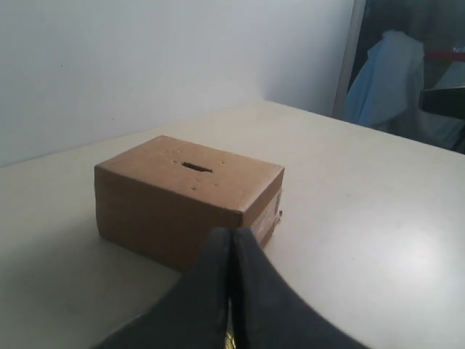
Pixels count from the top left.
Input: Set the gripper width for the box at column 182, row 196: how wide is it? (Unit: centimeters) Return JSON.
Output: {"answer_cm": 16.4}
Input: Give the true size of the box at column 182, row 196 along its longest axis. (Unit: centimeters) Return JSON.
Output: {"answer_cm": 23.1}
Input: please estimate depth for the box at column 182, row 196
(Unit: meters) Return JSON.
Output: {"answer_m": 0.372}
